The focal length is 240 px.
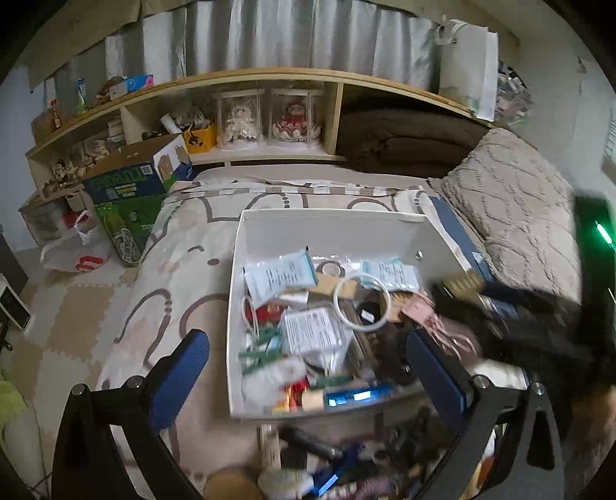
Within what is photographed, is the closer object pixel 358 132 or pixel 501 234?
pixel 501 234

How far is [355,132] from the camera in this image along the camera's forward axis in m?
0.602

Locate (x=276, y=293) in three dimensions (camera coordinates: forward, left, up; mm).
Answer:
(308, 39, -39)

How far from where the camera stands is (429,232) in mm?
356

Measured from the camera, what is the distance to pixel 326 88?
1.901ft

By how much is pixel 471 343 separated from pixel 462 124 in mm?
730

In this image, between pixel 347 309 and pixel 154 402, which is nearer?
pixel 154 402

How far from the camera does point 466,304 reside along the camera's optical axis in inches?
5.20

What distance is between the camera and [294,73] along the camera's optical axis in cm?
49.0

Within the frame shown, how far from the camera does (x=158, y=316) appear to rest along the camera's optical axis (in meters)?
0.301

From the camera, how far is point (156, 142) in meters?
0.550

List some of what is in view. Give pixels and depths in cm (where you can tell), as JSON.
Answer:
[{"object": "white open box", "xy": [331, 221], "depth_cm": 35.0}, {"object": "wooden shelf", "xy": [277, 154], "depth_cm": 68.9}, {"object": "beige textured blanket", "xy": [512, 208]}, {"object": "lighter", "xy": [460, 283]}]

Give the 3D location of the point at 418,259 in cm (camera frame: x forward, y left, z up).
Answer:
(39.5, -20.5, 0.8)

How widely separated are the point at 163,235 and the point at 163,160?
0.711 ft

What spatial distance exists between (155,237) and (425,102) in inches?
35.37

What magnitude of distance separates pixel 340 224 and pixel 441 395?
1.010ft

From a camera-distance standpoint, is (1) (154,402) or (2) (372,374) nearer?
(1) (154,402)

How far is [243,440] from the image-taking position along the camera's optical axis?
0.688 feet
